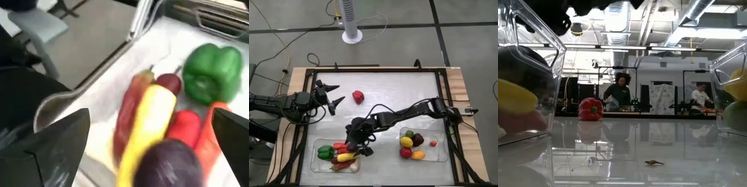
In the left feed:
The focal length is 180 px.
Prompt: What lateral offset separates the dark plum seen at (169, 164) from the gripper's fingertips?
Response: right 1.6 cm

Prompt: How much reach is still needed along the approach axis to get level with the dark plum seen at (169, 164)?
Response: 1.3 cm

